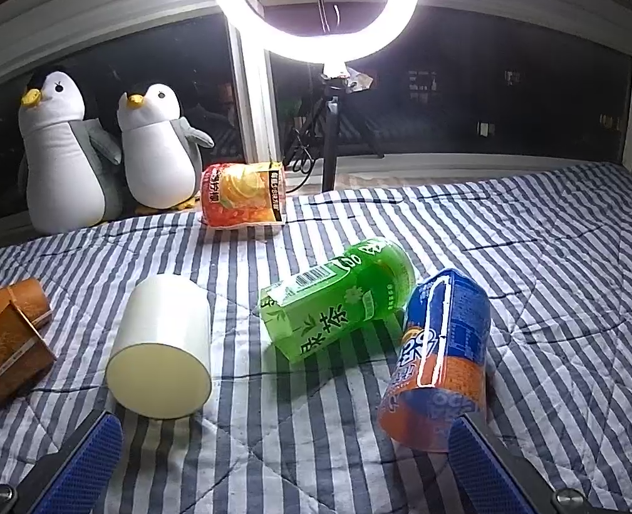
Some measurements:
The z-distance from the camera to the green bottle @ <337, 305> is 28.4 cm.
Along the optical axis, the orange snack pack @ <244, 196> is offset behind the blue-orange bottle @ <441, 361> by 24.1 cm.
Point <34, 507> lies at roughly 5.3 cm from the camera.
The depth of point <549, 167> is 69.4 cm.
